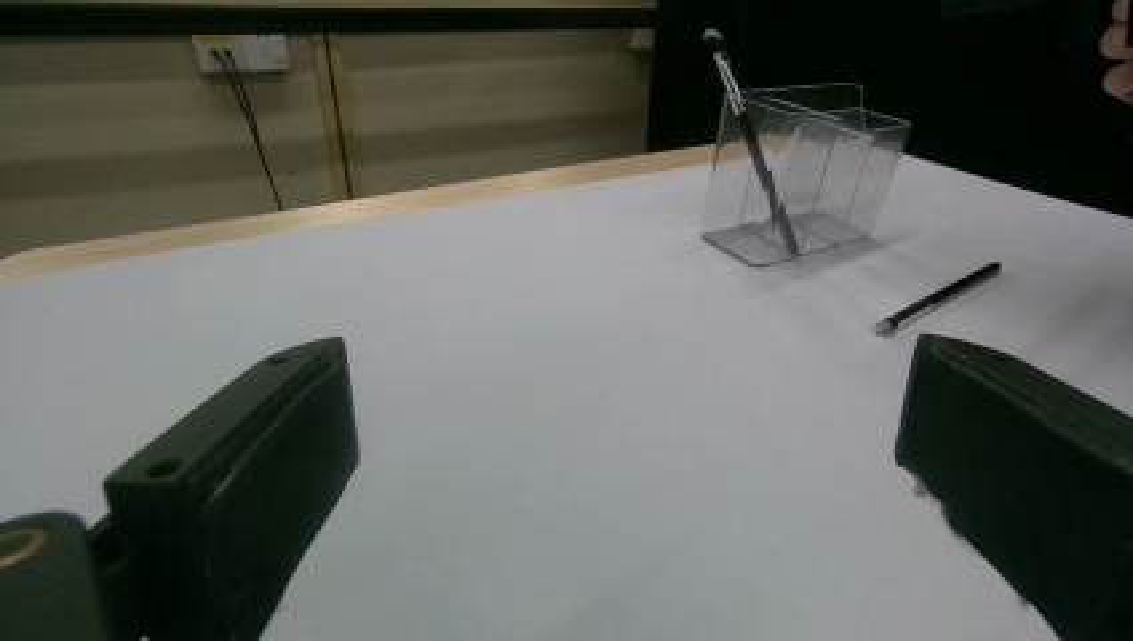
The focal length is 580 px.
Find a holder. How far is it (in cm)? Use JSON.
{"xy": [789, 212], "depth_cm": 37.1}
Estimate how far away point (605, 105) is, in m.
1.804
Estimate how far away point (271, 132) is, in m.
1.329
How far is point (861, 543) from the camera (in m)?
0.206
